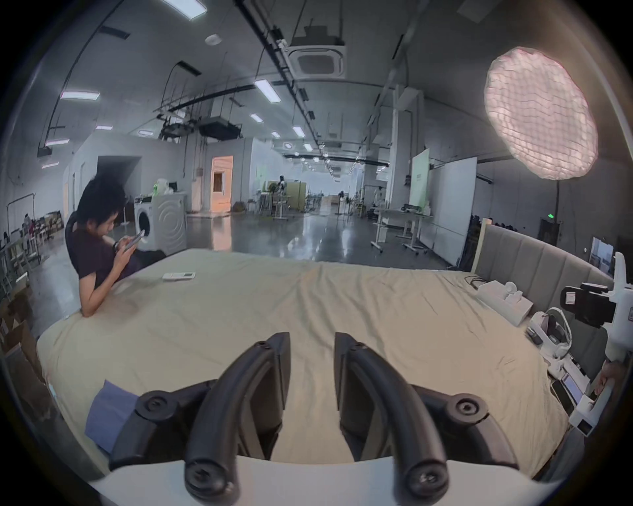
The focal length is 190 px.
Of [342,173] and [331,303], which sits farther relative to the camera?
[342,173]

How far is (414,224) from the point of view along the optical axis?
11.407ft

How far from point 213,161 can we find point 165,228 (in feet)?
19.715

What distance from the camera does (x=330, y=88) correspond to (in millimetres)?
4874

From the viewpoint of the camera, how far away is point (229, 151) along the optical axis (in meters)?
6.236

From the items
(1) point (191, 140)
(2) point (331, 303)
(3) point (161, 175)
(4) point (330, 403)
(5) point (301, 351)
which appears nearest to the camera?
(4) point (330, 403)

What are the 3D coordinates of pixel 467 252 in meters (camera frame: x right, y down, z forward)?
(2.357, -0.018, 2.310)

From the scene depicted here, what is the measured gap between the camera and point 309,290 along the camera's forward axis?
0.718 m

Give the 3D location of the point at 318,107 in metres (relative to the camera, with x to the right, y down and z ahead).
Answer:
(0.079, -5.707, 5.870)

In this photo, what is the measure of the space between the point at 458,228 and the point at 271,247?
3.138 metres

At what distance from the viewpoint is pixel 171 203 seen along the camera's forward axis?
195.9cm

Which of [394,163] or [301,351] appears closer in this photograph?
[301,351]

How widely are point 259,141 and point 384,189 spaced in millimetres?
5368

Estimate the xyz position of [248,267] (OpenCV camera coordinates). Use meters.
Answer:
(-0.337, 0.066, 0.885)

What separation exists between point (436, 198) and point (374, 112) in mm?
4632

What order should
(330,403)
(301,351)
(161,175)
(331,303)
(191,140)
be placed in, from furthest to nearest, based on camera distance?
1. (191,140)
2. (161,175)
3. (331,303)
4. (301,351)
5. (330,403)

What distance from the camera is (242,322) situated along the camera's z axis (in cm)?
49.2

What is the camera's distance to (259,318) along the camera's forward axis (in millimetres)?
524

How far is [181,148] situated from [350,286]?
8.480 m

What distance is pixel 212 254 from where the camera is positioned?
1020 mm

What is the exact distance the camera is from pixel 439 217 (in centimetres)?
315.4

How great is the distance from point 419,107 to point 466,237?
543.4 centimetres

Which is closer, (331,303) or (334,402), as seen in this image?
(334,402)
